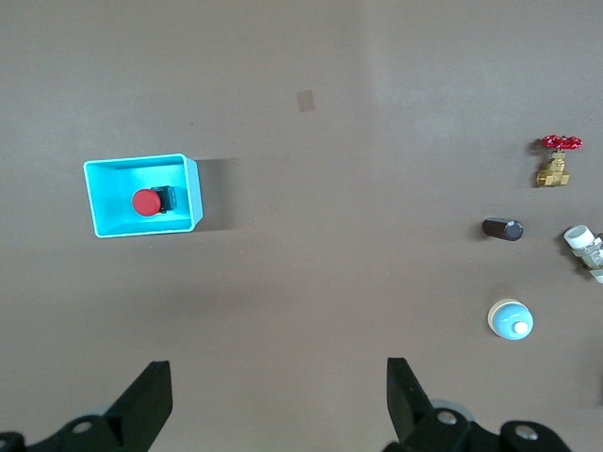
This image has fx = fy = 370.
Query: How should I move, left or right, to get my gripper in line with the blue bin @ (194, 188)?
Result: left
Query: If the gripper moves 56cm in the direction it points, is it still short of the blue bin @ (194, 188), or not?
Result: no
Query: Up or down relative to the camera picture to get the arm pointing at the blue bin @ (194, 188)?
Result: up
